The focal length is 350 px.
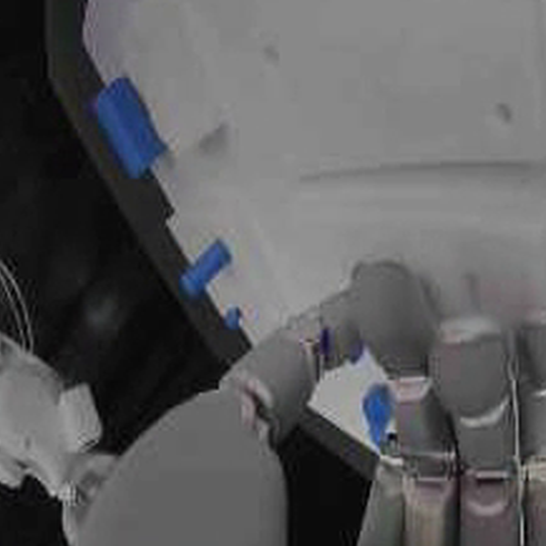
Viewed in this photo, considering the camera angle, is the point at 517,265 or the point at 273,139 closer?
the point at 517,265

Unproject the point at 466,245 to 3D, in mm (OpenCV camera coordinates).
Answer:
(58, -9, 95)

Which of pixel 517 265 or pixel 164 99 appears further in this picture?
pixel 164 99

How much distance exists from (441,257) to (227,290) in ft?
0.73

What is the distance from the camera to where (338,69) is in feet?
0.34

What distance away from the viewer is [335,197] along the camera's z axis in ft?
0.48

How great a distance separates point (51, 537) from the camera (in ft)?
3.54

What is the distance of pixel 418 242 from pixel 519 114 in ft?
0.17

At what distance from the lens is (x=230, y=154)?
194 millimetres

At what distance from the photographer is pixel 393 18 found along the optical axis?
0.264 ft

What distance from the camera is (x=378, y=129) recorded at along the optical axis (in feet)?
0.34

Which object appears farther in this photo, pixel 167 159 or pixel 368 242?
pixel 167 159

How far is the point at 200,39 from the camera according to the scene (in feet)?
0.51

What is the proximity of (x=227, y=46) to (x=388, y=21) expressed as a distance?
3.30 inches

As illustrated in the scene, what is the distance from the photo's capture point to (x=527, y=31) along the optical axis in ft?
0.19

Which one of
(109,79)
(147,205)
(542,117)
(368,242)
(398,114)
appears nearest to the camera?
(542,117)

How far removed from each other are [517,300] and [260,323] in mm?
218

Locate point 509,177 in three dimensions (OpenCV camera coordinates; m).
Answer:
(0.064, -0.025, 0.081)

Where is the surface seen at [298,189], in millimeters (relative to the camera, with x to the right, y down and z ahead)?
(11, -32, 163)

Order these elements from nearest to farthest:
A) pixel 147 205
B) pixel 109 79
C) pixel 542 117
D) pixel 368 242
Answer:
1. pixel 542 117
2. pixel 368 242
3. pixel 109 79
4. pixel 147 205

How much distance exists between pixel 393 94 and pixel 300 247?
0.340 ft

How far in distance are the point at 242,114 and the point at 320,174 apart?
4.9 centimetres

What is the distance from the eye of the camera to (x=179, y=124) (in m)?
0.17
